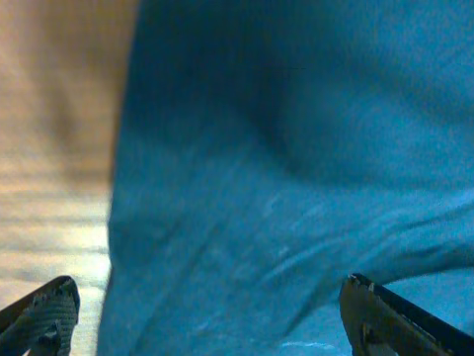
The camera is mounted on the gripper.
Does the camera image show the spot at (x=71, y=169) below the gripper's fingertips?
No
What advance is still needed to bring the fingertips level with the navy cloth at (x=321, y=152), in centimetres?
6.4 cm
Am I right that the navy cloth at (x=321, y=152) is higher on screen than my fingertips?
Yes
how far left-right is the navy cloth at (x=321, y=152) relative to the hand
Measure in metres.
Right: 0.050 m
